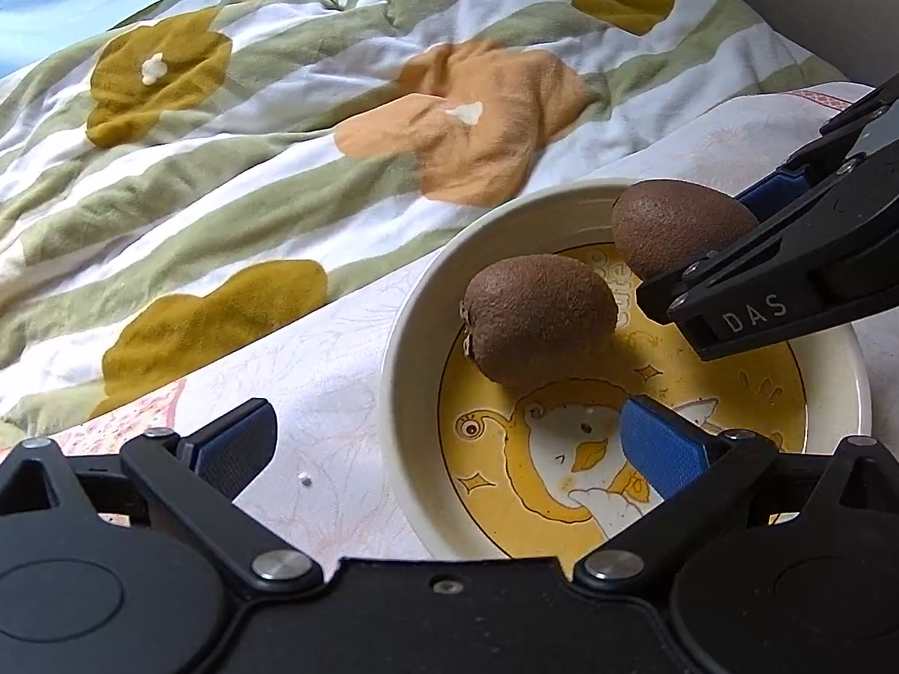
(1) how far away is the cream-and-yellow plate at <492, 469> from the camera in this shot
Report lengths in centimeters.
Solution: 22 cm
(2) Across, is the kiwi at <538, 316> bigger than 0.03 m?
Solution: Yep
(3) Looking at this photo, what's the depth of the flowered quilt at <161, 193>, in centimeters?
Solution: 60 cm
